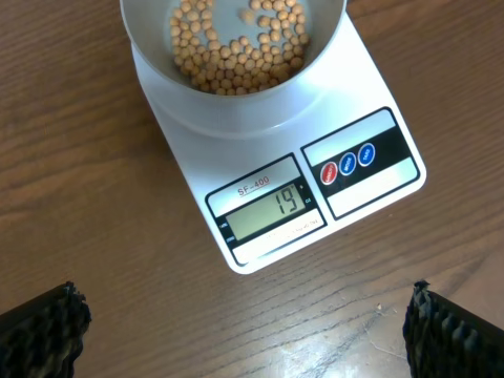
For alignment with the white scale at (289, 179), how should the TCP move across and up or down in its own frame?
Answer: Right by 2.8 cm, then down by 2.3 cm
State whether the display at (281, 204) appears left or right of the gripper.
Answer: Right
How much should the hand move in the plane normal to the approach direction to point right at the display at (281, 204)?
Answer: Right by 2.3 cm, then down by 3.9 cm
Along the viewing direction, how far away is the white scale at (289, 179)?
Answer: 23.2 cm
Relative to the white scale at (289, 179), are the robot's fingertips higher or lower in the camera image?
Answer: Lower
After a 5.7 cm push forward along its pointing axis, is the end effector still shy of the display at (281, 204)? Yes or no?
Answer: Yes
